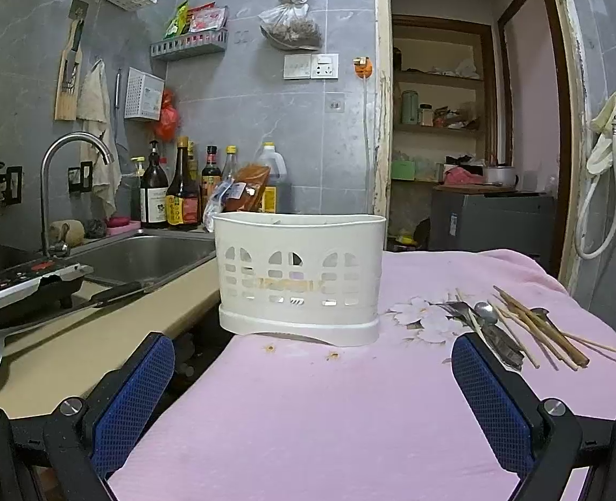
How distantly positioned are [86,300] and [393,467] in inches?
16.61

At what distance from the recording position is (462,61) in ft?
6.33

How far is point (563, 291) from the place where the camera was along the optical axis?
0.45m

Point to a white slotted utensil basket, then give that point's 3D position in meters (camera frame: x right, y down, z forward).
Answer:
[300,278], at (-0.007, 0.028, 0.328)

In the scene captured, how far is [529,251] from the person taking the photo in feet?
4.11

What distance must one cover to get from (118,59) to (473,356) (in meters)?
1.10

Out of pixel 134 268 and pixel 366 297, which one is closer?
pixel 366 297

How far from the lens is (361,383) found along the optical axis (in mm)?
268

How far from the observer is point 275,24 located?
0.82m

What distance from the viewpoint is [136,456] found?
164 millimetres

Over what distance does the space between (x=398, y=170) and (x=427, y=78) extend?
0.74 m

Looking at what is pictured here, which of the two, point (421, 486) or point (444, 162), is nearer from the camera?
point (421, 486)

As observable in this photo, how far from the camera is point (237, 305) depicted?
14.17 inches

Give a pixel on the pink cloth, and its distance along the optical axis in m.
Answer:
(335, 428), 0.215 m

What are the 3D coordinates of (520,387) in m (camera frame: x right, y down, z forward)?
(0.059, 0.038, 0.072)

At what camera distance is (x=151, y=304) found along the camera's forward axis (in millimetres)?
397

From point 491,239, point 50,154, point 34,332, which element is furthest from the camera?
point 491,239

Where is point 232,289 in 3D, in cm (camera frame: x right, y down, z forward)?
(-8.4, 4.3, 35.8)

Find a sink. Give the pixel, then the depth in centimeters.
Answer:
(136, 255), 81.5 centimeters

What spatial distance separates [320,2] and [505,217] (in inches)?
44.00
